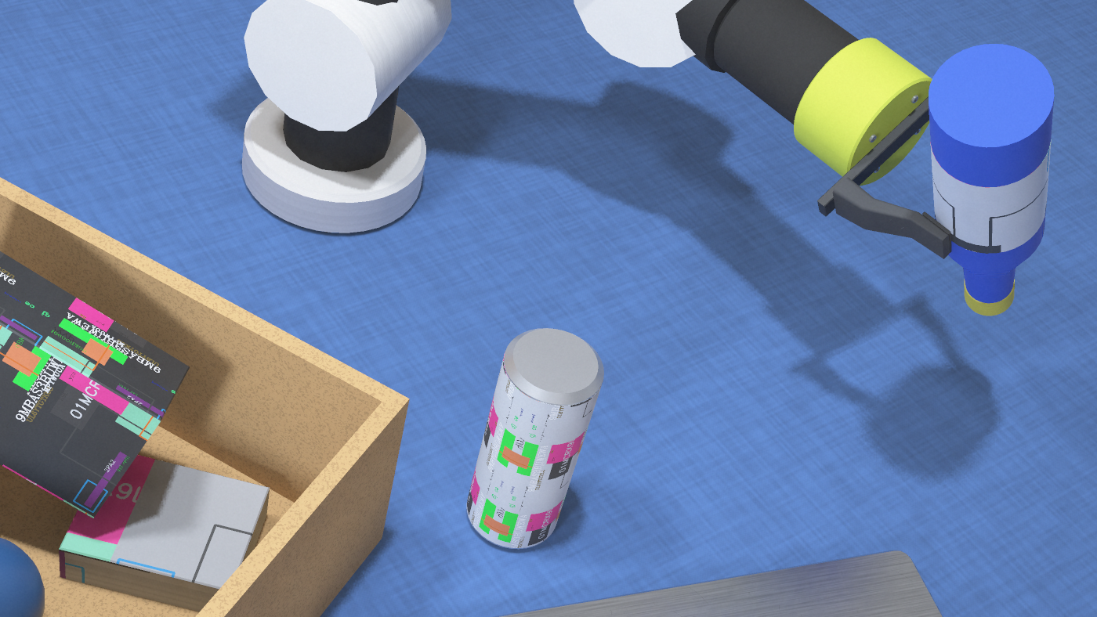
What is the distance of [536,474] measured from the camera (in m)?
0.845

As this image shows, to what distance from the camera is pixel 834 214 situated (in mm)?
1162

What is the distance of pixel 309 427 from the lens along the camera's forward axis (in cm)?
83.9

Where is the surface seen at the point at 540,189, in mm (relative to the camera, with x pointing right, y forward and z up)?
(-6, 1119, 84)

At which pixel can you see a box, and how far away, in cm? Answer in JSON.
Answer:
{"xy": [166, 534], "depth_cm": 82.5}

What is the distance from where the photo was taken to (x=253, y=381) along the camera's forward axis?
0.838m

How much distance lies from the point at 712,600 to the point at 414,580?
0.166 meters

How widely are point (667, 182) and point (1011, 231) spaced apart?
1.133 ft

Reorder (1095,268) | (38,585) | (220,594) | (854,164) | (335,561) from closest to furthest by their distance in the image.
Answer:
1. (220,594)
2. (38,585)
3. (335,561)
4. (854,164)
5. (1095,268)

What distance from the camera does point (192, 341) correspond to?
84.3 centimetres

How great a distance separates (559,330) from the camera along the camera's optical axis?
2.741ft

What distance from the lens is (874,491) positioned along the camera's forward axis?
0.980m

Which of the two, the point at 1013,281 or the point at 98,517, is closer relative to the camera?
the point at 98,517

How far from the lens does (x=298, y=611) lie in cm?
80.0

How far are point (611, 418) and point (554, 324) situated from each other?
0.082m

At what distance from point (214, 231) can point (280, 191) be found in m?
0.050

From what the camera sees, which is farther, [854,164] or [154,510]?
[854,164]

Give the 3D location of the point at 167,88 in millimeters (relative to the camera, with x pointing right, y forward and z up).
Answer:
(-269, 1117, 155)
